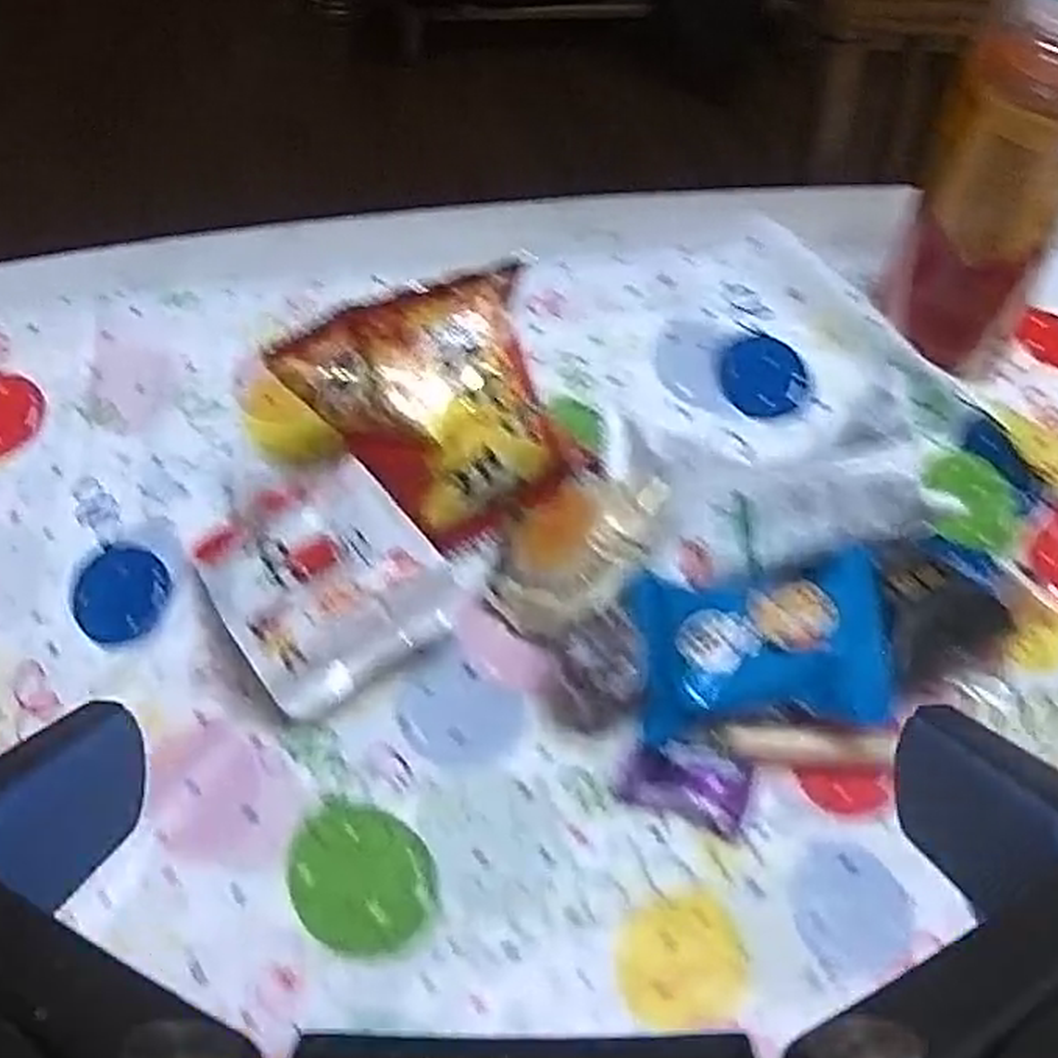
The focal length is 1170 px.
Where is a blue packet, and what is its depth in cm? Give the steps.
Location: (798, 637)
Edges: (647, 655), (887, 633)
Size in the image = √((887 − 647)² + (655 − 633)²) = 241 px
Actual size ≈ 8.1 cm
Depth = focal length × actual size ÷ size in the image = 1170 × 8.1 ÷ 241 = 39.3 cm
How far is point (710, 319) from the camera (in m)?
0.516
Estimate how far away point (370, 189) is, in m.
1.754
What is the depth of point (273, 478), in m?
0.438
